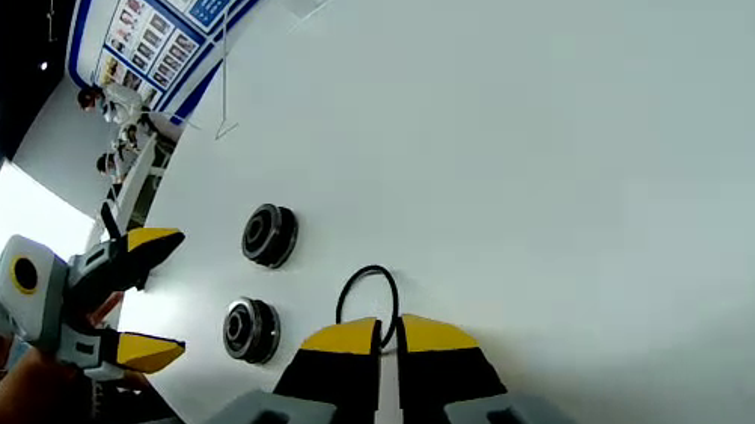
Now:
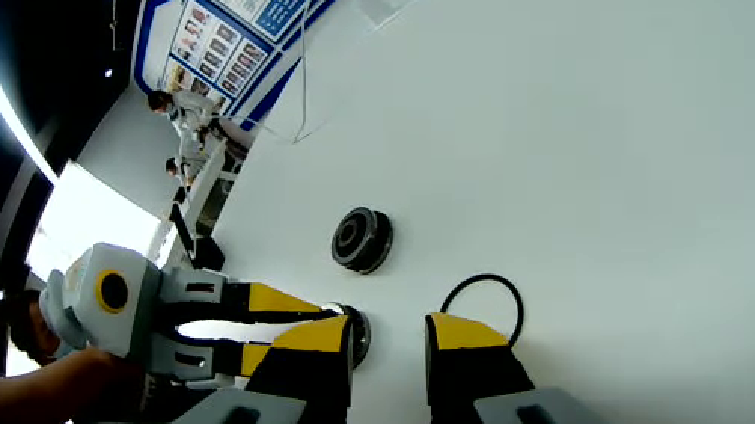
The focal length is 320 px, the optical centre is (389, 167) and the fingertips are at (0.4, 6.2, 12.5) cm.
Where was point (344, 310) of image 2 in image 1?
[254, 304]
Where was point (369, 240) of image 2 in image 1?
[274, 235]
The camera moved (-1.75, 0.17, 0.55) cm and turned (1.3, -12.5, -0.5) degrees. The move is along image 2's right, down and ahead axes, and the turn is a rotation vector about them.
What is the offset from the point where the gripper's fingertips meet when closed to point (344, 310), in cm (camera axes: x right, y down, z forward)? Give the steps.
Match in image 1: (254, 304)
Lens distortion: too large to triangulate
Depth by eye ≈ 16.9 cm
Right of the camera ≈ -2.6 cm
Down from the camera ≈ 8.2 cm
From the fingertips = (right, down, depth) - fingertips = (-2.6, 8.2, 16.9) - (0.4, 6.2, 12.5) = (-3.0, 2.0, 4.4) cm
Between the fingers? no
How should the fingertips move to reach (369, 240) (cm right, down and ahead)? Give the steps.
Match in image 1: (274, 235)
Lens distortion: too large to triangulate
Depth by eye ≈ 18.7 cm
Right of the camera ≈ -1.1 cm
Down from the camera ≈ 4.4 cm
From the fingertips = (right, down, depth) - fingertips = (-1.1, 4.4, 18.7) - (0.4, 6.2, 12.5) = (-1.5, -1.8, 6.2) cm
Between the fingers? no
